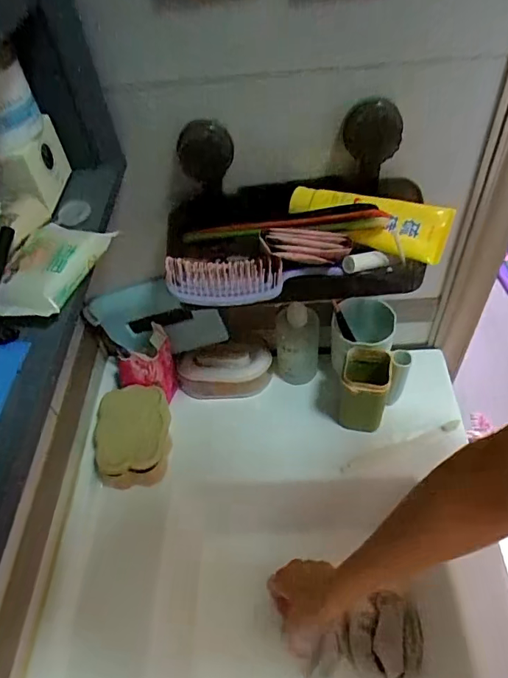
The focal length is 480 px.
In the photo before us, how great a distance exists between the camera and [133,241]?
0.671 metres

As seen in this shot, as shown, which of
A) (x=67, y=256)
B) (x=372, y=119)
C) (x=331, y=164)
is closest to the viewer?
(x=67, y=256)

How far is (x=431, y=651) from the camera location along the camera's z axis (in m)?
0.625

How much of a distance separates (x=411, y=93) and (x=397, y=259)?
0.145 meters

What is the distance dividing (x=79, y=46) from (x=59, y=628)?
62.1 cm

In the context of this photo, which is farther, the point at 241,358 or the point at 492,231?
the point at 241,358

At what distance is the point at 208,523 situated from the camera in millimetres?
647

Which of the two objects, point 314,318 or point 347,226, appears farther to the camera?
point 314,318

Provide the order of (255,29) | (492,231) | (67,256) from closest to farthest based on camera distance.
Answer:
1. (255,29)
2. (67,256)
3. (492,231)

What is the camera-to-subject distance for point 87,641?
1.915 ft

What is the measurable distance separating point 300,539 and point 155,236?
1.493ft

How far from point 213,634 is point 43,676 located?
7.93 inches

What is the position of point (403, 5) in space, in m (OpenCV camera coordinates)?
(0.098, -0.218, 0.315)

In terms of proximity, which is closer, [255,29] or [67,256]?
[255,29]

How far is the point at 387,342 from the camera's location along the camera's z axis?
597 millimetres

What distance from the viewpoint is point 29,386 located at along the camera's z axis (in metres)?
0.288

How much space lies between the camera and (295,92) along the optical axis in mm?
459

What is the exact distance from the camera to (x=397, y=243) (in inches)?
18.36

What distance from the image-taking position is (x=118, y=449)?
22.83 inches

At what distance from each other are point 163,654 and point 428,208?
1.999ft

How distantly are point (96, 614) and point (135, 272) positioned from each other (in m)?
0.460

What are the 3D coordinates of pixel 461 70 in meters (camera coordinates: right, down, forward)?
(0.177, -0.229, 0.412)

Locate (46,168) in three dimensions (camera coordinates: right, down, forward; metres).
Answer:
(-0.172, -0.142, 0.400)
